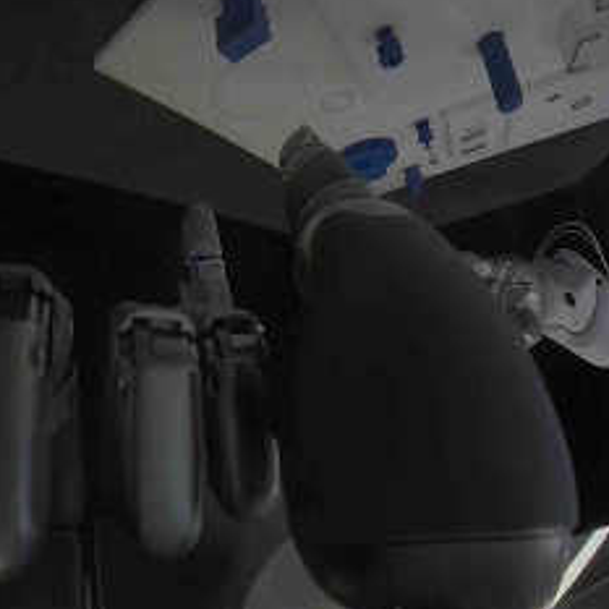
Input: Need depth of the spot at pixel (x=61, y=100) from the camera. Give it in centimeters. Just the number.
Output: 16.8
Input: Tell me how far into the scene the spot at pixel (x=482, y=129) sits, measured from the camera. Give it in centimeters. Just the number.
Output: 30.1
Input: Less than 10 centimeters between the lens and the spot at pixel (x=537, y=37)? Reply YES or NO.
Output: NO.
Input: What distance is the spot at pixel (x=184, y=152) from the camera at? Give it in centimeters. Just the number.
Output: 26.9
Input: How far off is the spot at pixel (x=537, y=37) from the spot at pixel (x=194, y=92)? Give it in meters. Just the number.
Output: 0.238
